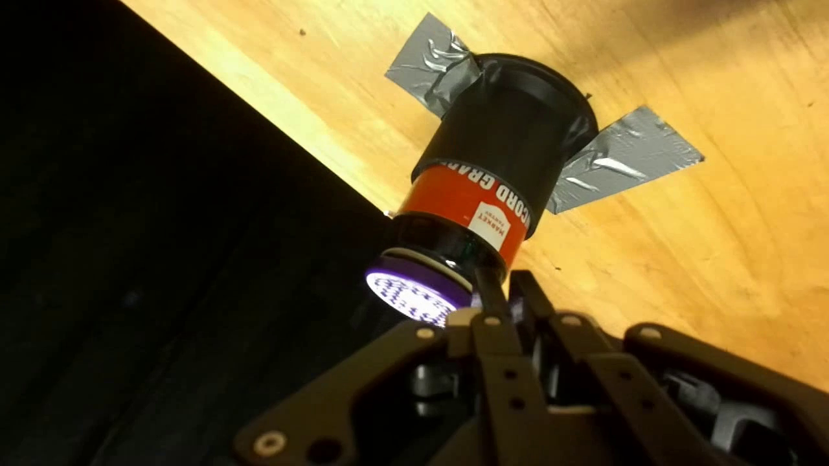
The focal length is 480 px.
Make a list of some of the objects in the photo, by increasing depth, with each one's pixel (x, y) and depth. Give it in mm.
- silver duct tape: [638, 148]; 266 mm
- silver duct tape: [434, 65]; 286 mm

